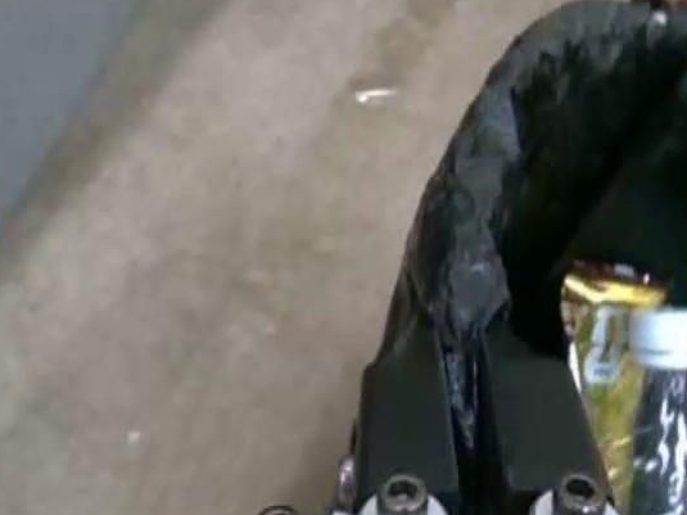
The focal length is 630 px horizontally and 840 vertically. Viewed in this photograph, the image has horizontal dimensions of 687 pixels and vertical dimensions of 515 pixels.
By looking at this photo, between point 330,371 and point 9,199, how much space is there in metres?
0.22

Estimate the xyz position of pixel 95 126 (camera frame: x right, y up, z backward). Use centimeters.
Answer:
(-17.8, 7.0, -48.4)

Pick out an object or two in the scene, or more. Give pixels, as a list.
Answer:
- wrapper (608, 364)
- clear bottle (674, 420)

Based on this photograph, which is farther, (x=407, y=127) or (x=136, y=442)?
(x=407, y=127)

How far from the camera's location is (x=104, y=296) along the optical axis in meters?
0.42

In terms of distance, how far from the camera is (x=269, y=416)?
1.345 ft

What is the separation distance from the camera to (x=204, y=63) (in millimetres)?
543

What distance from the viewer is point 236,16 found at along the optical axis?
22.86 inches

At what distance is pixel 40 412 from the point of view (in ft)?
1.24

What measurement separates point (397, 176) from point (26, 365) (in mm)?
297

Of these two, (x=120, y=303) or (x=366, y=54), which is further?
(x=366, y=54)

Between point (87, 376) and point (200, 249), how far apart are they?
10.2 cm

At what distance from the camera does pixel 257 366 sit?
0.42m

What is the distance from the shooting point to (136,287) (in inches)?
16.96

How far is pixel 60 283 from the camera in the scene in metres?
0.42

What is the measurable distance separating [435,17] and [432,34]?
2.4 cm

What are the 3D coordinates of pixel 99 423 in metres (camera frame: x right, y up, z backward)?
(-0.143, -0.074, -0.382)

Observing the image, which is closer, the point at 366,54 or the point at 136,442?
the point at 136,442
